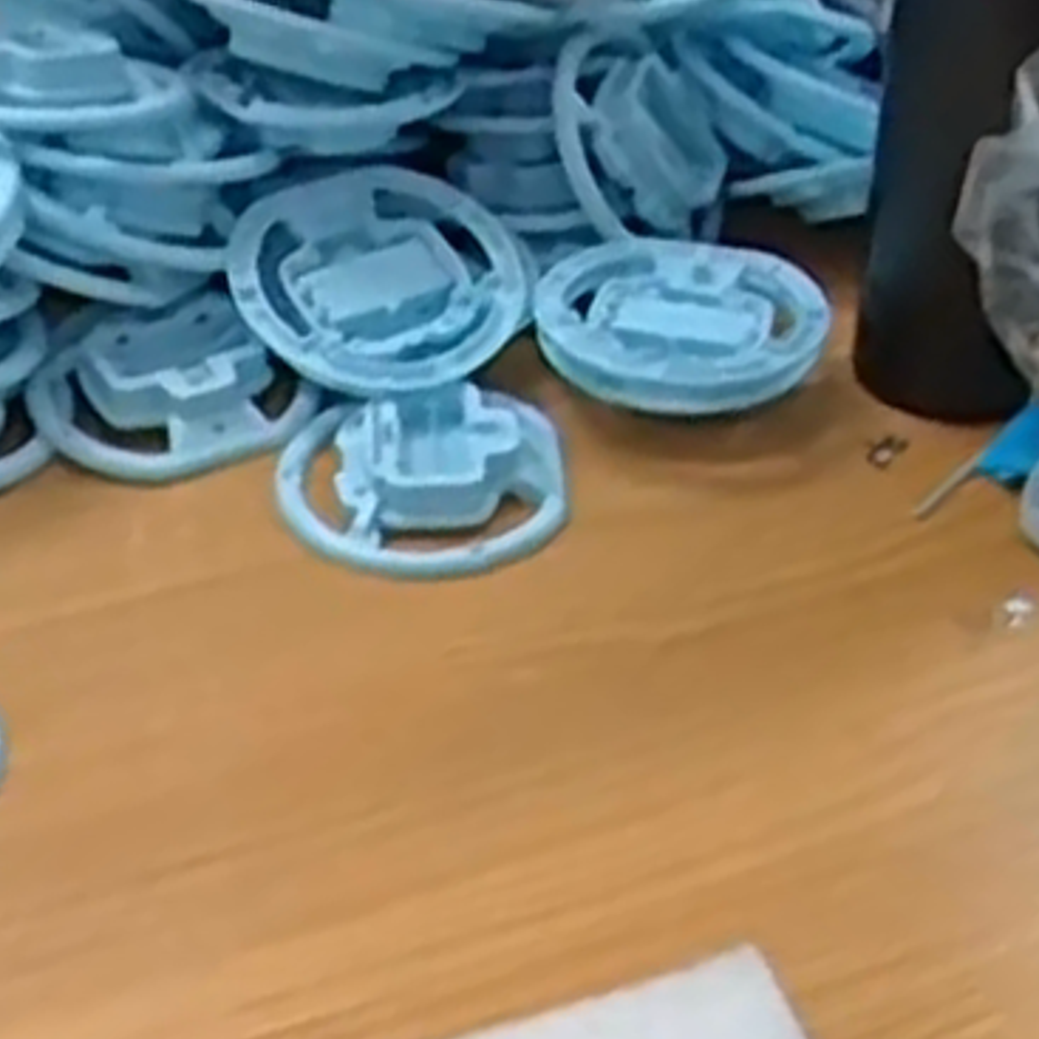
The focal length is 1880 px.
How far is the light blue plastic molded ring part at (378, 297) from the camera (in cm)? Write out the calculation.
Opposite edges: (226, 282), (533, 282)
Real size ≈ 11.4 cm
Apparent size = 533 - 226 = 307 px
Distance from the camera = focal length * real size / apparent size = 1880 * 11.4 / 307 = 69.8 cm
